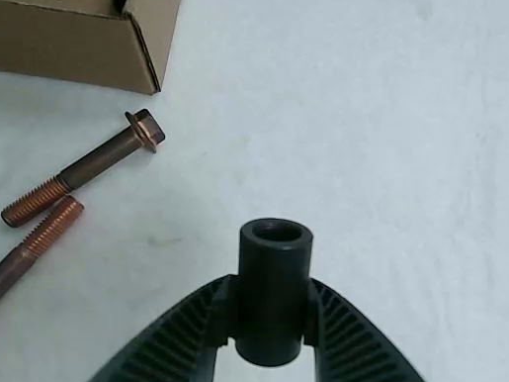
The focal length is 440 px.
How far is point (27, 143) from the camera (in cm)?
20.0
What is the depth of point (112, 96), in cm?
20.8
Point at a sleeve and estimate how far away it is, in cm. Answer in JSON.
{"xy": [274, 257], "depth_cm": 11.6}
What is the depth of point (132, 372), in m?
0.091
